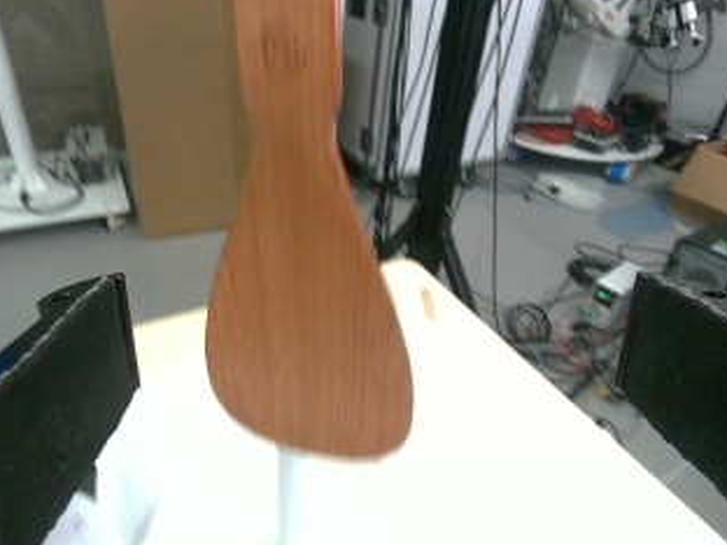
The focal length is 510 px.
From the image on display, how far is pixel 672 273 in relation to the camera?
146.5 centimetres

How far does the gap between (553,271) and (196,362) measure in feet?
5.378

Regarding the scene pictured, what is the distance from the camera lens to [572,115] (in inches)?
102.38

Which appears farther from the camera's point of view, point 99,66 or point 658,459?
point 99,66

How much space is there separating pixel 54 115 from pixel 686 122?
123.67 inches

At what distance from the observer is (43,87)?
1878 millimetres

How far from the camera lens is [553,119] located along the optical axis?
102.56 inches

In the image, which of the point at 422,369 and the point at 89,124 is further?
the point at 89,124

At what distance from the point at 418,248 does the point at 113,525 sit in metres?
1.146

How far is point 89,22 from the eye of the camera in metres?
1.845

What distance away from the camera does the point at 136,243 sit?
1683 mm

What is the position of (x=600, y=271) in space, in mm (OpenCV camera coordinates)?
(839, -4, 1882)

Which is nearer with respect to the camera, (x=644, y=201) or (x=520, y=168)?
(x=644, y=201)

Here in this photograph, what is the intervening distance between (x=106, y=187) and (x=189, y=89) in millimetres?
567

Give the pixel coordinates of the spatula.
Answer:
(308, 296)

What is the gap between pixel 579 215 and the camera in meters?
2.268

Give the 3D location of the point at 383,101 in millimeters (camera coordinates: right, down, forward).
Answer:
(72, -662, 1970)

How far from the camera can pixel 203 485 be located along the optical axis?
0.376 meters
